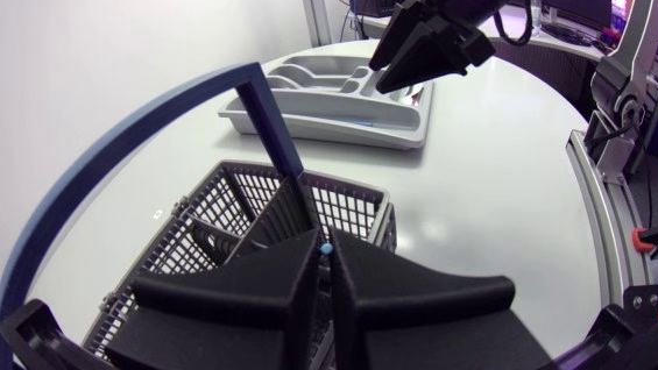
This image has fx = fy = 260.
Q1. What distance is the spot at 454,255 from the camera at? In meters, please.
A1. The spot at 454,255 sits about 0.244 meters away.

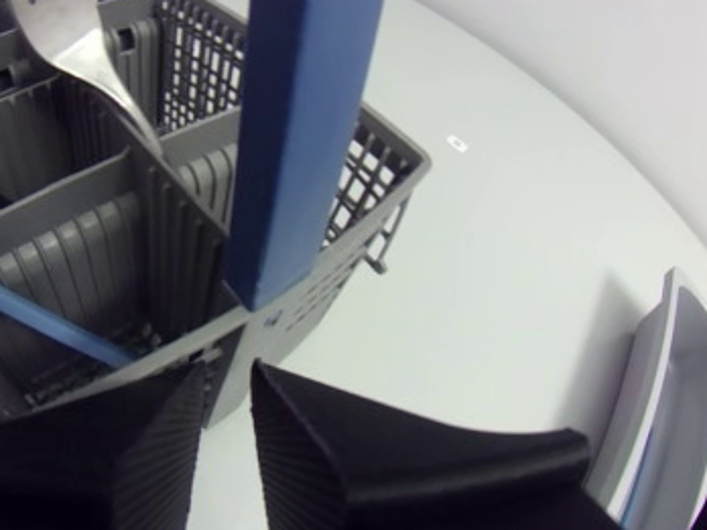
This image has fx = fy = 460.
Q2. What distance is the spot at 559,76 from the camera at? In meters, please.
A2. The spot at 559,76 sits about 0.531 meters away.

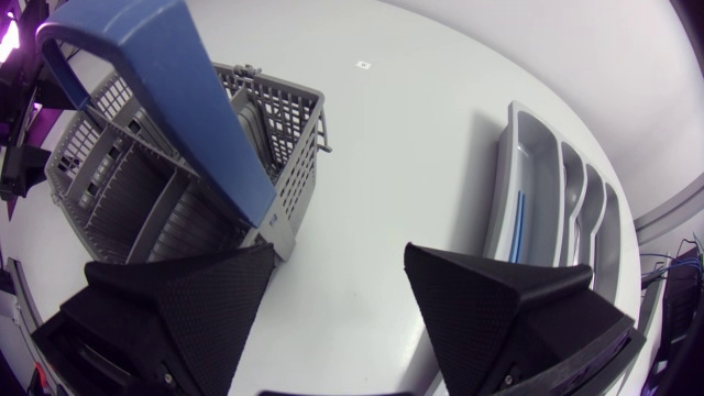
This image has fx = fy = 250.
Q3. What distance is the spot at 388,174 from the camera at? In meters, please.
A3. The spot at 388,174 sits about 0.257 meters away.

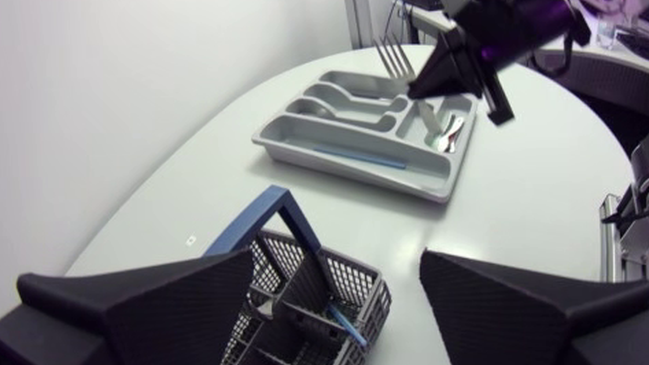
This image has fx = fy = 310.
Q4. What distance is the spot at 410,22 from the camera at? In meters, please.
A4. The spot at 410,22 sits about 1.286 meters away.

